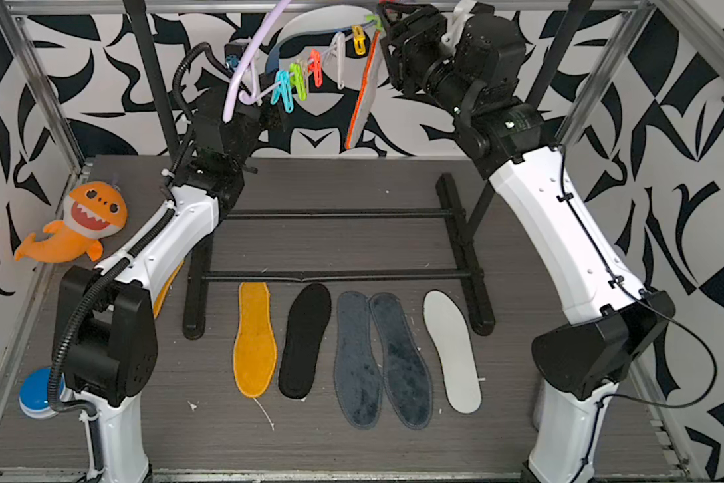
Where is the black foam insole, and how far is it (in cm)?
(310, 313), 97.9 cm
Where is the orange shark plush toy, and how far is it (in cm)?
(94, 210), 102.4 cm
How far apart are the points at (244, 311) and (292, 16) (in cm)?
53.7
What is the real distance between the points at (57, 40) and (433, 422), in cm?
102.3
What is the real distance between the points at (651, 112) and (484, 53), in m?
0.636
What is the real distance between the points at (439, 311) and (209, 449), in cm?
48.5
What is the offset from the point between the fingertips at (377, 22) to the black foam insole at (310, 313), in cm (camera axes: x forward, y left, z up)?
27.2, 8.5, -46.0
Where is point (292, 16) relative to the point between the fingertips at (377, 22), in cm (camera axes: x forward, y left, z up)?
7.7, 12.0, 3.9
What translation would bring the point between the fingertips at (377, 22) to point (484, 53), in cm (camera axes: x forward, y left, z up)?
-17.2, -8.4, -9.9
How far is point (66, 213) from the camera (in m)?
1.034
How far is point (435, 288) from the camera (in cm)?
100.8
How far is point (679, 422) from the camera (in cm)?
89.4
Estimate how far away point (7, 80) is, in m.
0.989
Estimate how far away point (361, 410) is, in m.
0.853
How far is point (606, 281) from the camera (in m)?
0.492
